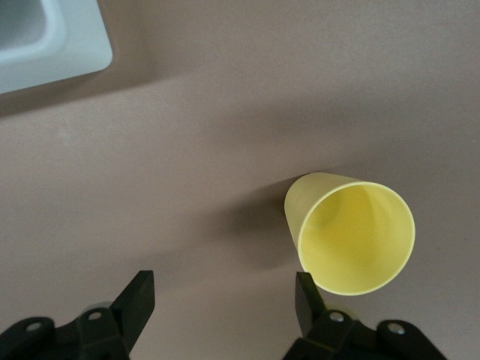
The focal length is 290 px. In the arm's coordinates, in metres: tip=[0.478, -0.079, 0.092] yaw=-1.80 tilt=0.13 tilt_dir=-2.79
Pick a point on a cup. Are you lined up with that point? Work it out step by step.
Cup: at (352, 225)
Spot straight below the gripper: (222, 231)
Error right in the picture ~ 0.105 m
Error up in the picture ~ 0.011 m
Picture right, in the arm's axes = (cos(yaw), sin(yaw)) = (cos(-1.80), sin(-1.80)) = (-0.227, -0.974)
Picture up, in the arm's axes = (-sin(yaw), cos(yaw)) = (0.974, -0.227)
Move = error right * picture right + error up * picture up = 0.105 * (-0.227, -0.974) + 0.011 * (0.974, -0.227) = (-0.013, -0.105) m
Goal = tip + move = (0.478, -0.079) + (-0.013, -0.105) = (0.465, -0.184) m
Distance to move = sqrt((-0.013)**2 + (-0.105)**2) = 0.106 m
Lined up (within 0.02 m)? 0.106 >= 0.02, so no
